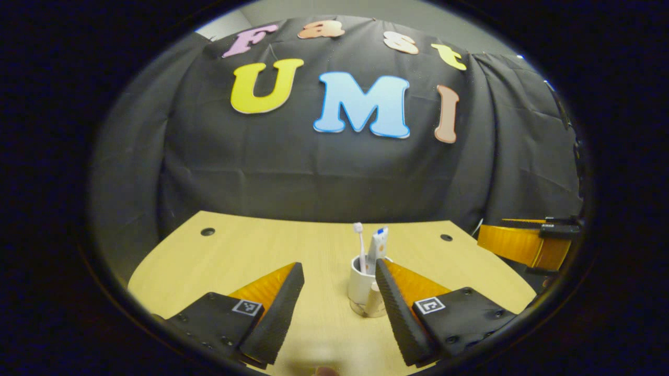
does the spot at pixel x=429, y=269 sit closer to the lens than the spot at pixel x=447, y=83 does
Return a boolean.
Answer: true
Along the viewing direction, how far away is the spot at pixel x=329, y=72?
Answer: 21.3 inches
Would you say the spot at pixel x=391, y=70 lies more than 10 inches from where the camera is? Return a boolean.
Answer: true
Judge whether the spot at pixel x=331, y=85 lies more than 30 inches away from the camera. Return a boolean.
Answer: false
So how far away from us is the spot at pixel x=336, y=193 in this picture?
Answer: 26.4 inches
What's the distance from my viewpoint to the spot at pixel x=436, y=202?
Answer: 28.6 inches
